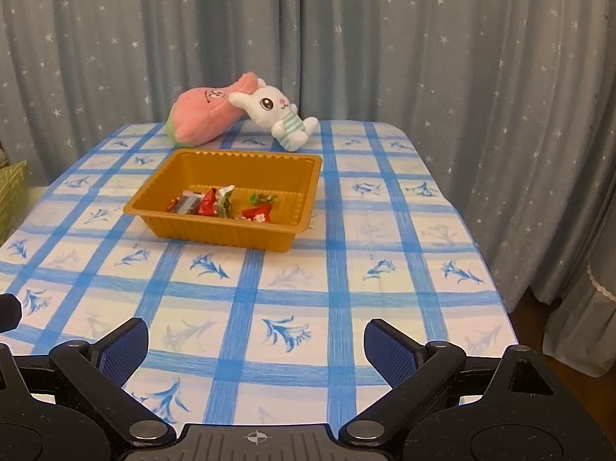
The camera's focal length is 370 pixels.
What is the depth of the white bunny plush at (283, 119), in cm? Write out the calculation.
Real size ≈ 15.5 cm
Edge pixels: (252, 93), (308, 140)
Apparent size = √((308 - 252)² + (140 - 93)²) = 73 px
Distance = focal length × real size / apparent size = 370 × 15.5 / 73 = 78.6 cm
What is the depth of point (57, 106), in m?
1.040
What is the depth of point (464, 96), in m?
0.878
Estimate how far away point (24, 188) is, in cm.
107.7
